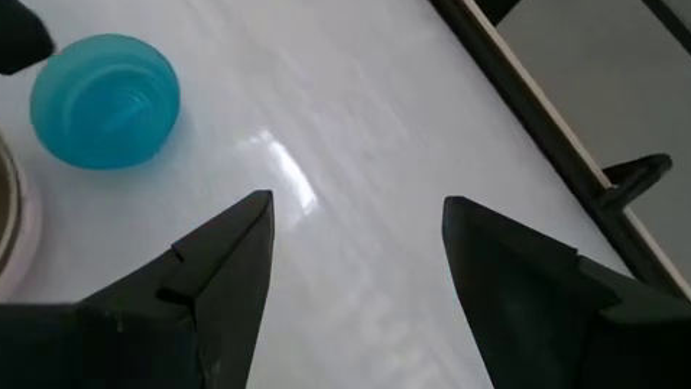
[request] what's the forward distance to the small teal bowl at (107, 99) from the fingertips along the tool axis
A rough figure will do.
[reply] 31 centimeters
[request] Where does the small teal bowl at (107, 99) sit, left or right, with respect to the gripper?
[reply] Left
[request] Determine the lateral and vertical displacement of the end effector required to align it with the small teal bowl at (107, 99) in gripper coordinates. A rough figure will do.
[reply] Left: 20 centimeters / down: 6 centimeters
